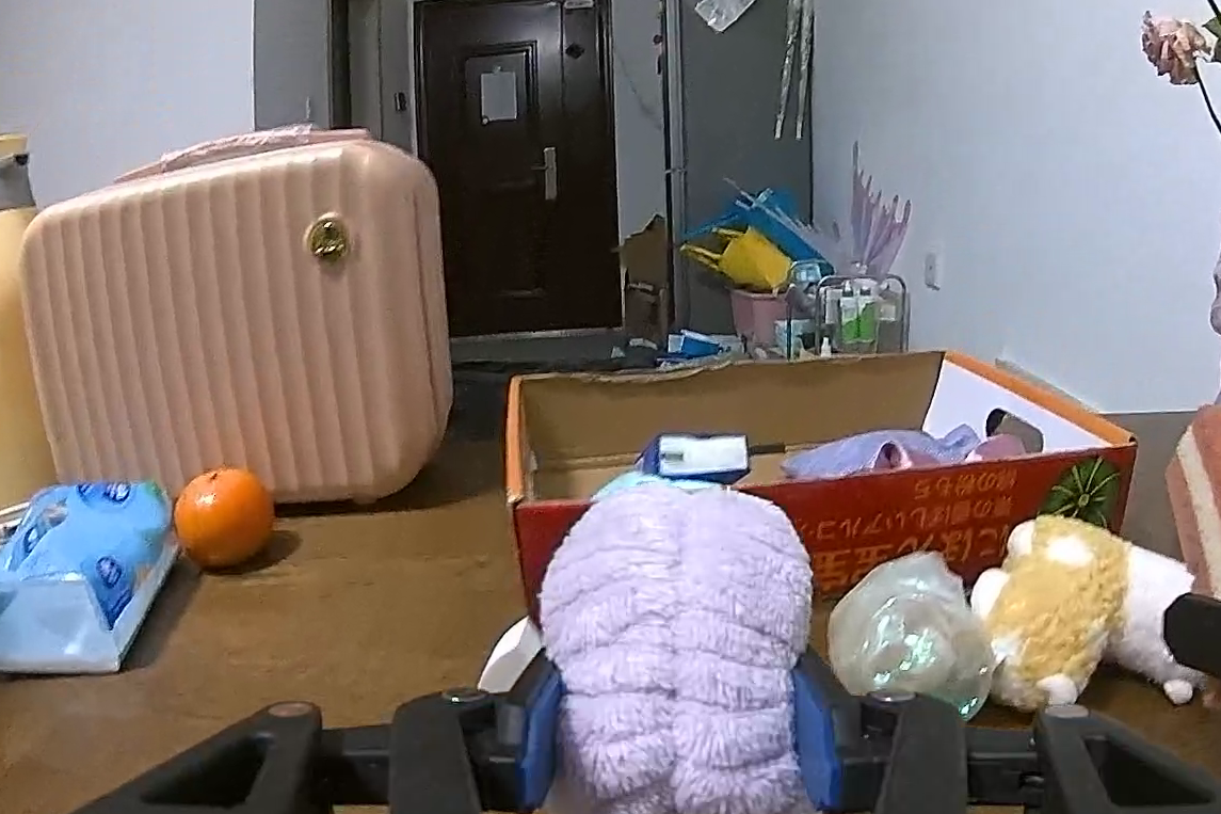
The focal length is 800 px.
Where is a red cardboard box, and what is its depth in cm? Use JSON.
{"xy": [899, 499], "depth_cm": 36.1}
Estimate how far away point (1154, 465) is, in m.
0.55
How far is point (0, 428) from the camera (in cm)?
45.3
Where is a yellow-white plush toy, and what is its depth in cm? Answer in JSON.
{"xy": [1070, 606], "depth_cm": 27.8}
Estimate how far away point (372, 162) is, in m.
0.43
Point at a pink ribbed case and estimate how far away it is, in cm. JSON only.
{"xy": [238, 318], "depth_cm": 44.1}
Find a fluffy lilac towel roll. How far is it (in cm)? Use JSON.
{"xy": [675, 659], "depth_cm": 13.0}
